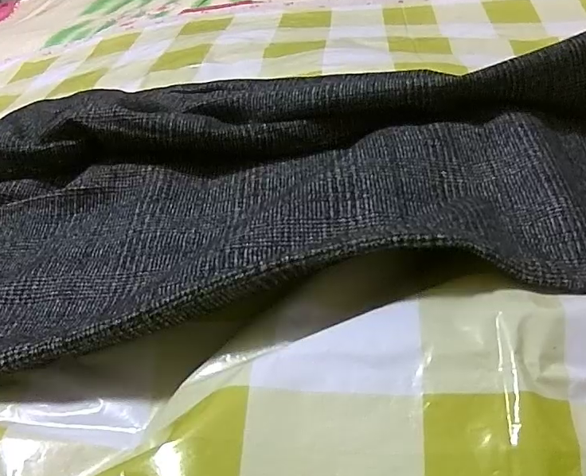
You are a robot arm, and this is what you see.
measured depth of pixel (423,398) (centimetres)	18.0
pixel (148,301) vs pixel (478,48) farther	pixel (478,48)
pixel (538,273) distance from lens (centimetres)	21.0
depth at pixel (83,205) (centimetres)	32.3
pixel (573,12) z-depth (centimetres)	55.1
